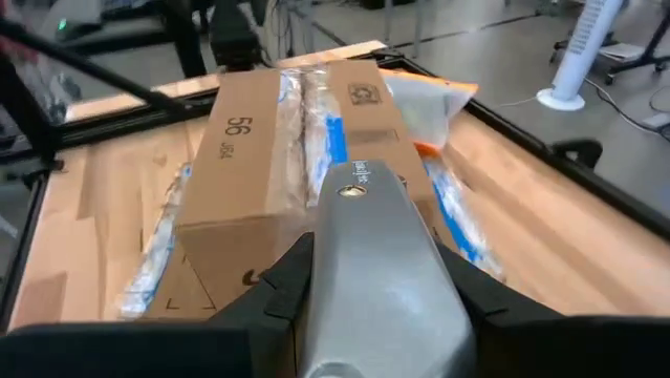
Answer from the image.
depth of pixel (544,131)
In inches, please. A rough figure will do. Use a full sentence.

Pixel (544,131) appears at a camera distance of 83 inches.

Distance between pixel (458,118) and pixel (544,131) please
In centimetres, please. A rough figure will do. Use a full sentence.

From pixel (458,118) to pixel (544,131) it is 184 centimetres.

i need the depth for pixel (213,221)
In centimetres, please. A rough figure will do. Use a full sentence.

From the lens, pixel (213,221) is about 26 centimetres away.

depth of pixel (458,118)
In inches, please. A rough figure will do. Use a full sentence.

From where the picture was taken, pixel (458,118) is about 25 inches away.

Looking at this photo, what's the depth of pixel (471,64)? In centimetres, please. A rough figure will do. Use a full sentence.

The z-distance from the camera to pixel (471,64) is 284 centimetres.

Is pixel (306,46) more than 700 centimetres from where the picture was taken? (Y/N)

N

